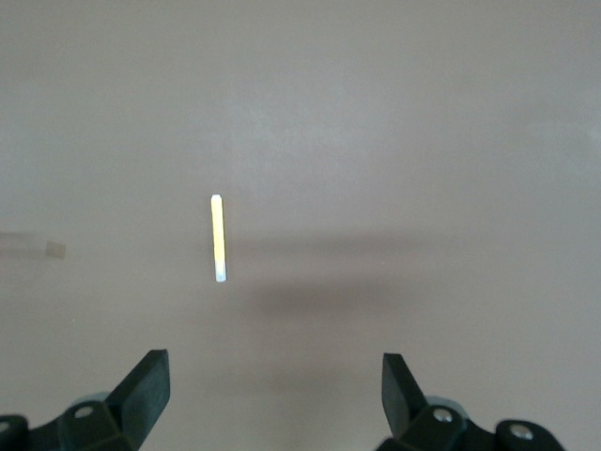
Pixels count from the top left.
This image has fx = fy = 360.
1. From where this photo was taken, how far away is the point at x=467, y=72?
around 53.5 centimetres
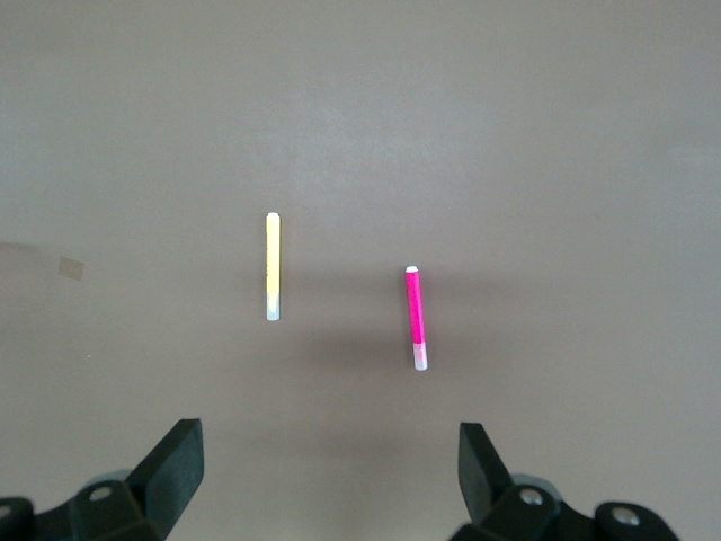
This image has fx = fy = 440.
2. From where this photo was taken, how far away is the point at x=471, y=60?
around 50.4 centimetres
